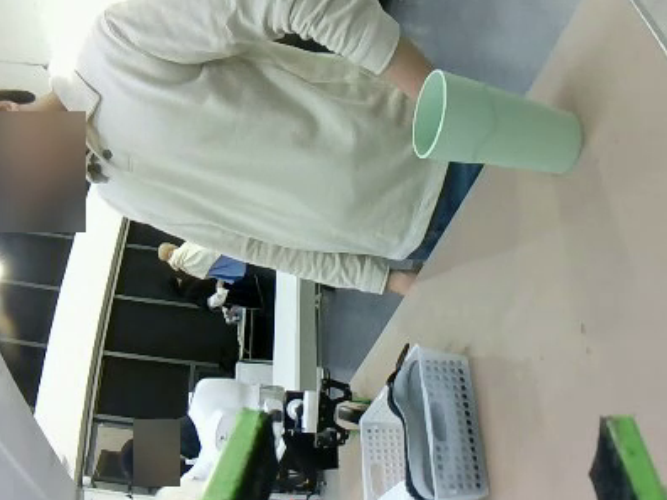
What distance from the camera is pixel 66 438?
219.78 inches

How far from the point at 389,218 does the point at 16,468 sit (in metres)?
3.526

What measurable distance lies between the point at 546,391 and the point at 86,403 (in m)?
6.052

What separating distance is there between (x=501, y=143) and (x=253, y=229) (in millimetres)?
552

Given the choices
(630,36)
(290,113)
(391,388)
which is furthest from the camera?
(290,113)

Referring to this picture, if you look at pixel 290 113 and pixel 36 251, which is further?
pixel 36 251

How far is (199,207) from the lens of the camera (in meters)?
0.978

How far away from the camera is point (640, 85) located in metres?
0.486

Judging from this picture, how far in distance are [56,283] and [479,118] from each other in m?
6.134

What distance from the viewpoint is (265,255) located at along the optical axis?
108.0 centimetres

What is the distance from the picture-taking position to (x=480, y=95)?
54.0cm

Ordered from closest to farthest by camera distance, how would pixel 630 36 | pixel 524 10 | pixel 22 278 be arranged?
pixel 630 36, pixel 524 10, pixel 22 278

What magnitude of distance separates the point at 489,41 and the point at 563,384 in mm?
2690

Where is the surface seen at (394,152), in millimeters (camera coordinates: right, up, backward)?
(96, 154, -946)

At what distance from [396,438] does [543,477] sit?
16.57 inches

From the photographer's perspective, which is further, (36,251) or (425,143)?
(36,251)

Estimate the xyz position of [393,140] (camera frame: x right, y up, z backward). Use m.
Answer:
(0.092, 0.172, -0.939)

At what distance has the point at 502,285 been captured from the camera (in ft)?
2.321

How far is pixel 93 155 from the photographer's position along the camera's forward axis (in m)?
0.919

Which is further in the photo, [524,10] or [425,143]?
[524,10]

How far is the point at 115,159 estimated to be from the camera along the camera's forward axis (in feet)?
3.021

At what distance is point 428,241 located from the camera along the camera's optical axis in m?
1.061

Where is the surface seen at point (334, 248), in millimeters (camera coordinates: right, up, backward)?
(1, 3, -1048)
